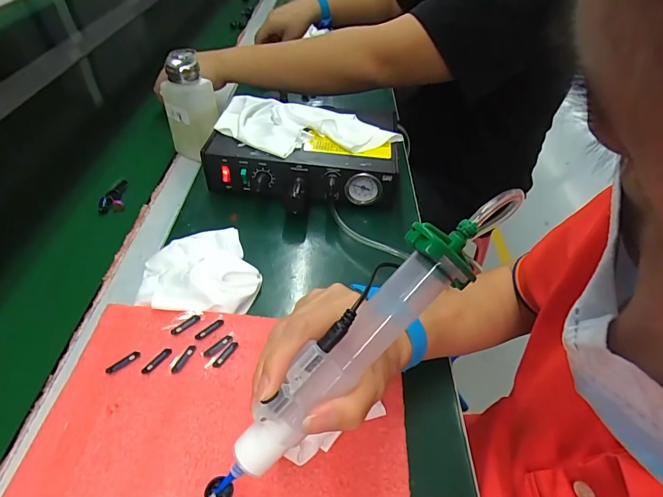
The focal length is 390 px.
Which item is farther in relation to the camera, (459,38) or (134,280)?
(459,38)

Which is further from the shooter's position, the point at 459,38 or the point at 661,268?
the point at 459,38

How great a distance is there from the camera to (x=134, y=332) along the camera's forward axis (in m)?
0.34

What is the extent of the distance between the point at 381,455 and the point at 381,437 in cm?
1.3

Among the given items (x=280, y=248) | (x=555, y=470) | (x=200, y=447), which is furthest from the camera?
(x=280, y=248)

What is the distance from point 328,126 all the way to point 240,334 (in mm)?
285

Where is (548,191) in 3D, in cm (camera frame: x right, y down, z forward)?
(51.3, -13.4, 92.1)

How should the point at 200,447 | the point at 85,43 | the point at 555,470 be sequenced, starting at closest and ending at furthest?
the point at 555,470 < the point at 200,447 < the point at 85,43

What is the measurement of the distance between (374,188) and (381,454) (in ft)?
0.96

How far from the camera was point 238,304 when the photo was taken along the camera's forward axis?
366 millimetres

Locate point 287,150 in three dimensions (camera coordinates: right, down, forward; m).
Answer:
(-0.052, -0.117, 0.466)

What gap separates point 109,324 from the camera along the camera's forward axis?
0.34 m

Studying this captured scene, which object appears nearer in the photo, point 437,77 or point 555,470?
point 555,470

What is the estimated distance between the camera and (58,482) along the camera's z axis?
258mm

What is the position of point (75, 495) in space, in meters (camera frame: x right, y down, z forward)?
(-0.167, 0.161, 0.254)

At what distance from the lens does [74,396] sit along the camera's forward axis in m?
0.30

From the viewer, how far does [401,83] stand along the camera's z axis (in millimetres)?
577

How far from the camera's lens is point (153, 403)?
299mm

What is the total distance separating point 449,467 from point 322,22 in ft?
2.50

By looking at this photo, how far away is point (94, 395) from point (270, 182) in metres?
0.28

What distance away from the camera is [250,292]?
377mm

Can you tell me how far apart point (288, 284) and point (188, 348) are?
11.6 cm

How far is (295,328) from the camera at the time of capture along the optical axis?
0.21m
